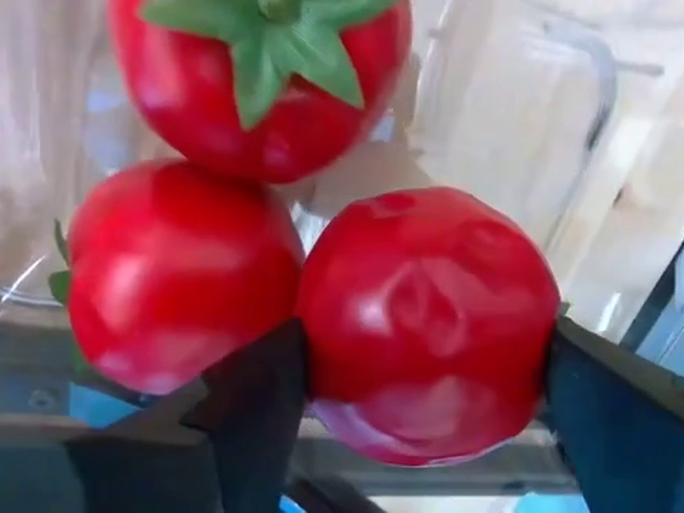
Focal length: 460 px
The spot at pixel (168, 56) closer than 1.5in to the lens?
Nope.
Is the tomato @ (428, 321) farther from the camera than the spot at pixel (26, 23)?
Nope.
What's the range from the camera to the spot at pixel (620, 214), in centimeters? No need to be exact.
I'd estimate 20cm.
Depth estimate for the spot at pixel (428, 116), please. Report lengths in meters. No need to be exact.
0.16m.
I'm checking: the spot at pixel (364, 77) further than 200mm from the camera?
Nope.
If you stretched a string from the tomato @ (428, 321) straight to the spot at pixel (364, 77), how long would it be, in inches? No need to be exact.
Around 2in.
